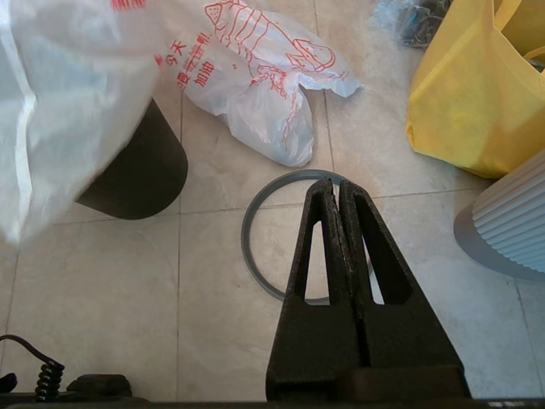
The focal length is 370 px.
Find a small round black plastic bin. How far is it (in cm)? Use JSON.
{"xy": [137, 186], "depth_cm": 56.6}
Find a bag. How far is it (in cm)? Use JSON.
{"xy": [492, 109], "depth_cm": 54.9}
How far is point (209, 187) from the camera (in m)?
0.718
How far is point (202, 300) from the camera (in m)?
0.658
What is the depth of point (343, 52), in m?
0.800
